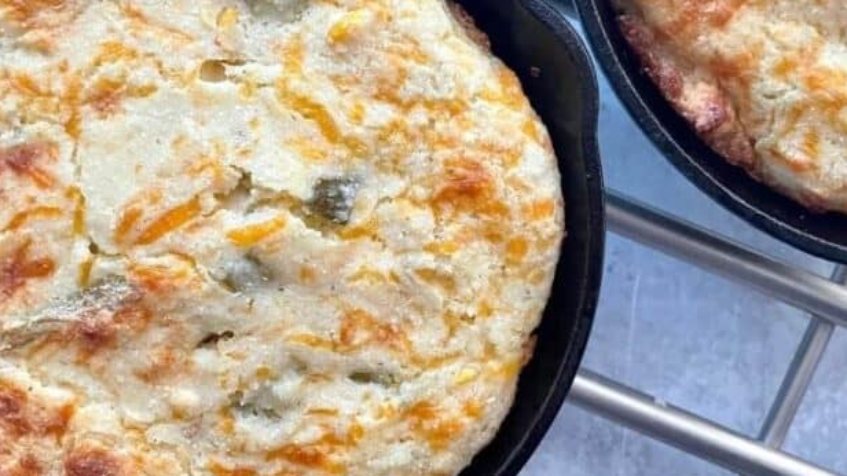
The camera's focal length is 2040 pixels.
[request] What would you say the width of the orange cheese streak seen at (169, 222) is?
[reply] 5 millimetres
[request] From end to end, how long is the orange cheese streak seen at (169, 222)?
(A) 18 millimetres (B) 31 millimetres
[reply] (A) 18 millimetres
